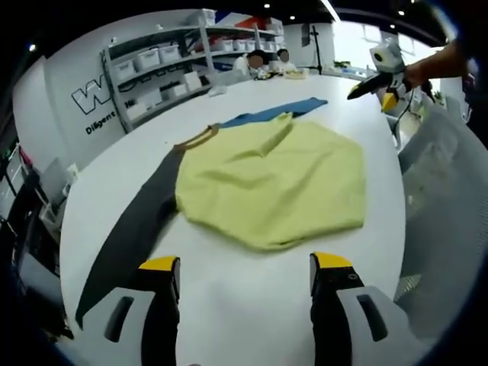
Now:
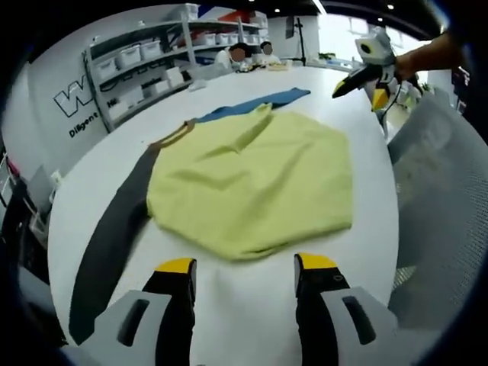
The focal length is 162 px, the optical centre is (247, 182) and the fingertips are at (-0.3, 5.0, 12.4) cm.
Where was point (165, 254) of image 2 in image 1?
[193, 245]
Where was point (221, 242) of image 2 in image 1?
[249, 235]
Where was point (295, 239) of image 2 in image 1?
[314, 234]
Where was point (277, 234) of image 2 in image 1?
[299, 229]
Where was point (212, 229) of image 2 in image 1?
[240, 223]
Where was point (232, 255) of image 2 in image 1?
[259, 247]
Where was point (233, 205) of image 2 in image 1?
[260, 203]
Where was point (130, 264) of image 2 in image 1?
[154, 254]
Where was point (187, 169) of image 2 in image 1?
[216, 170]
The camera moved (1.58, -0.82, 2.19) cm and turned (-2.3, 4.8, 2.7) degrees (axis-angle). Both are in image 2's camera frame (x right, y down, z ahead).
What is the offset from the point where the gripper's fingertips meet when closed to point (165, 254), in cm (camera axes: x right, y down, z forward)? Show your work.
Same point in image 1: (193, 245)
Lens distortion: too large to triangulate
Depth ≈ 15.5 cm
Right of the camera ≈ -9.3 cm
Down from the camera ≈ 8.1 cm
Offset = (right, down, depth) - fingertips = (-9.3, 8.1, 15.5) - (-0.3, 5.0, 12.4) = (-9.0, 3.1, 3.1) cm
If I closed now, would that point be between the fingertips? no
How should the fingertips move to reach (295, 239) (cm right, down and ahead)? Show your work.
Same point in image 1: (314, 234)
Lens distortion: small
Corrected for the turn = (314, 234) rotated by (2.3, -4.8, -2.7) degrees = (300, 223)
Parallax in y = 223 - 239 = -16 px
Pixels from centre = 223 - 182 = 41 px
Depth = (focal length · move down - pixels from centre · move ahead) / parallax = (162 · (-0.82) - 41 · 2.19) / (-16) = (-132.84 - 89.79) / (-16) = -222.63 / (-16) = 13.9 cm
Right of the camera ≈ 4.5 cm
Down from the camera ≈ 5.3 cm
Offset = (right, down, depth) - fingertips = (4.5, 5.3, 13.9) - (-0.3, 5.0, 12.4) = (4.8, 0.3, 1.5) cm
If I closed now, would that point be between the fingertips? maybe
